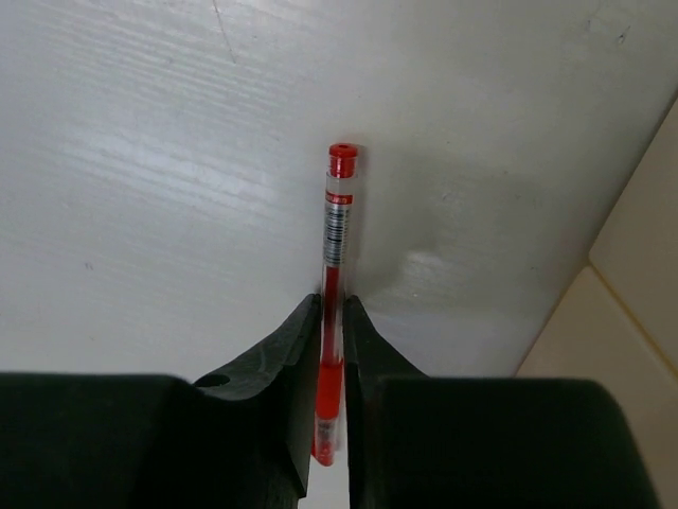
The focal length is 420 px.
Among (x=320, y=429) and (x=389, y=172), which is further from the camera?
(x=320, y=429)

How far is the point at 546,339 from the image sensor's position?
144 mm

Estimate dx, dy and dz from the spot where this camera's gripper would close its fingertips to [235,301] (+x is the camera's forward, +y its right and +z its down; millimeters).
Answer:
(3, -35, -1)

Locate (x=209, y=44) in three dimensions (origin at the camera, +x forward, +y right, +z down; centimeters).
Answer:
(10.8, -3.6, -5.4)

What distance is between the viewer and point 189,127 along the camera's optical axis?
12.0 cm

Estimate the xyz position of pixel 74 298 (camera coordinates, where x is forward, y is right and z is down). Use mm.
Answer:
(156, -104, 18)

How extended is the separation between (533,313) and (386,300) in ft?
0.173

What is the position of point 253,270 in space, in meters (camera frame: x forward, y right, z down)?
(0.144, -0.033, 0.007)

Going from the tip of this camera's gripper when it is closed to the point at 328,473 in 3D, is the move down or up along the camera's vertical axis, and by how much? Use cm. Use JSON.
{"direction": "down", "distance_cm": 9.2}

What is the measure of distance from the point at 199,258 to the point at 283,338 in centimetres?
5.8

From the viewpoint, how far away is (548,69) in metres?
0.106

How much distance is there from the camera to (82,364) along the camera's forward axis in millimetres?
175

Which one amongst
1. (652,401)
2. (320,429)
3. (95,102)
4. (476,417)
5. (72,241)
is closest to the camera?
(476,417)

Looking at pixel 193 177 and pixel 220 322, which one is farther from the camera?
pixel 220 322

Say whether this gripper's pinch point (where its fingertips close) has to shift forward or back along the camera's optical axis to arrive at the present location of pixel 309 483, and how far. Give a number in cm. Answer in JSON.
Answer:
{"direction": "forward", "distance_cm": 6.4}

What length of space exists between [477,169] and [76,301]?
15.2 cm

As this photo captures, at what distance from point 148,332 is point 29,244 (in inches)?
2.02

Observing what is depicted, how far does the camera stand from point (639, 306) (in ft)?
0.339

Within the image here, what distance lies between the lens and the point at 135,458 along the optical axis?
0.031 metres

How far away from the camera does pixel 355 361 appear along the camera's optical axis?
0.087 m

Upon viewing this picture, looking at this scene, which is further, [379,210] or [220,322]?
[220,322]

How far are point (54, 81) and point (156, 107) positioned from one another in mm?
29

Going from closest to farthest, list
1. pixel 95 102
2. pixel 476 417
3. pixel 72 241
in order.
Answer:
pixel 476 417 < pixel 95 102 < pixel 72 241

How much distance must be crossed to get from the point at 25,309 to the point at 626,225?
21.0 cm

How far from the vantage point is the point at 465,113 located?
0.113m

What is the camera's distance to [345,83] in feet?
0.363

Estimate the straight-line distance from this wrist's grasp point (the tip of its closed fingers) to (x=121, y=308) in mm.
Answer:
81
